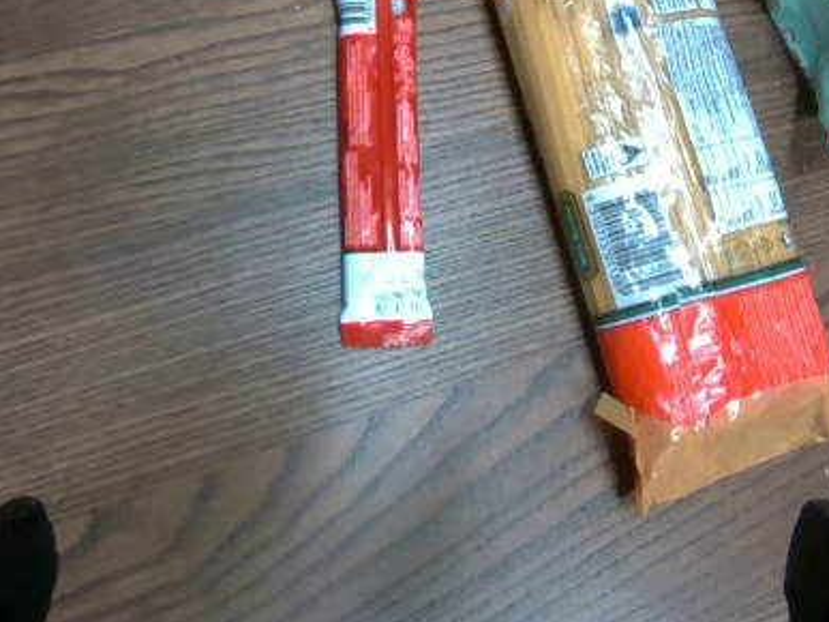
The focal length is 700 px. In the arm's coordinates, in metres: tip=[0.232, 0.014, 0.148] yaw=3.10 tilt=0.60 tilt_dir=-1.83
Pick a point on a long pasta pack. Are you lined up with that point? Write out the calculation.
Long pasta pack: pixel (716, 350)
Where the gripper would land if lowered straight down: (344, 440)
Gap right in the image: about 0.129 m
Gap up in the image: about 0.032 m
Image right, in the arm's axes = (cos(yaw), sin(yaw)) = (cos(3.10), sin(3.10)) = (-0.999, 0.042)
Image up, in the arm's axes = (-sin(yaw), cos(yaw)) = (-0.042, -0.999)
Move = gap right * image right + gap up * image up = 0.129 * (-0.999, 0.042) + 0.032 * (-0.042, -0.999) = (-0.130, -0.027) m
New position = tip + move = (0.232, 0.014) + (-0.130, -0.027) = (0.102, -0.013) m
Distance to move = sqrt((-0.130)^2 + (-0.027)^2) = 0.133 m
Lined up (within 0.02 m)? 0.133 >= 0.02, so no
